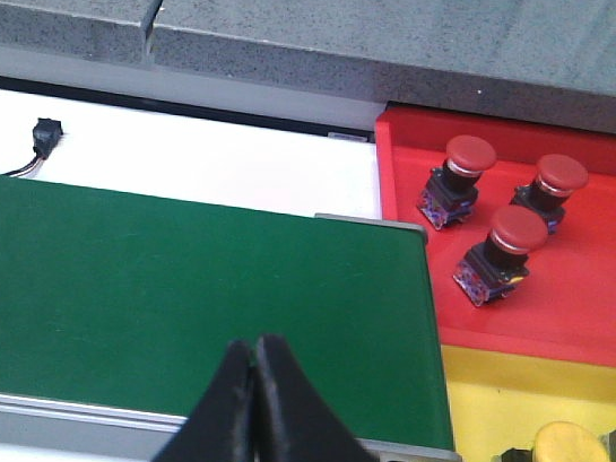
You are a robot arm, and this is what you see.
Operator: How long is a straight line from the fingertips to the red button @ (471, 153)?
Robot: 36.3 centimetres.
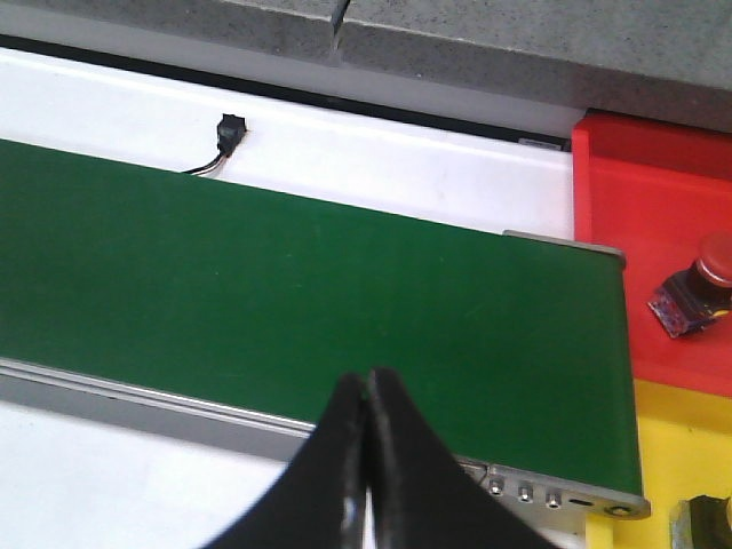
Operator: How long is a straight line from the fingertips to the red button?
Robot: 33.2 centimetres.
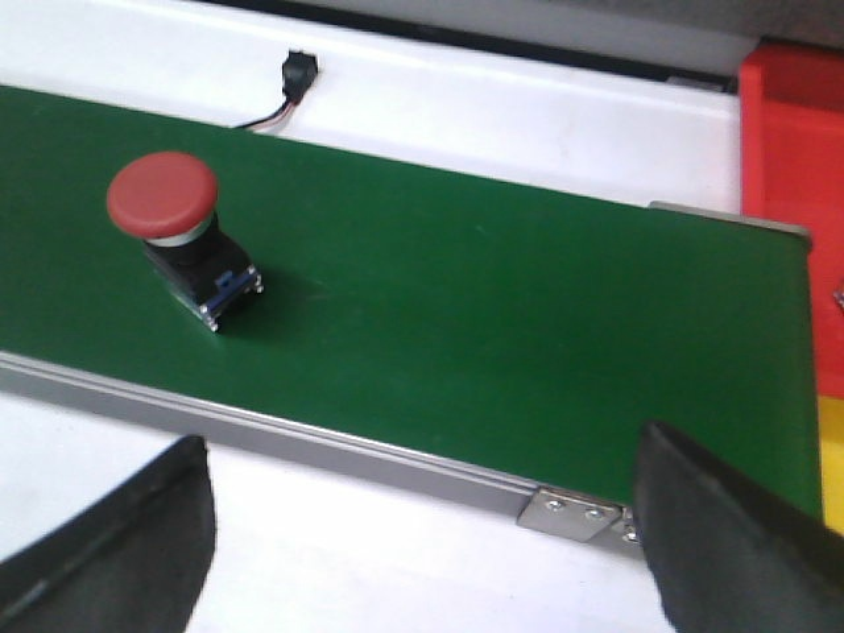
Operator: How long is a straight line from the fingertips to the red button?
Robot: 15.6 centimetres.
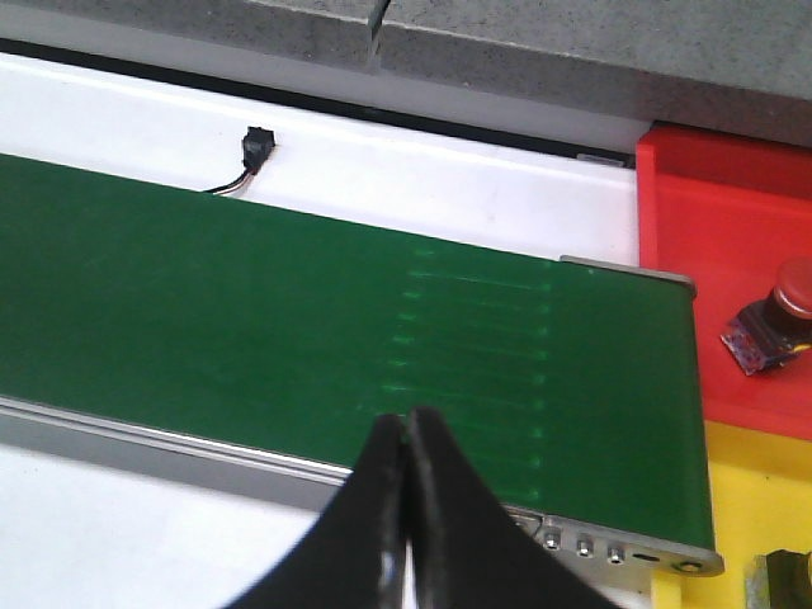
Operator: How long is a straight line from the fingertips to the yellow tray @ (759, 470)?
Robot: 33.0 centimetres.
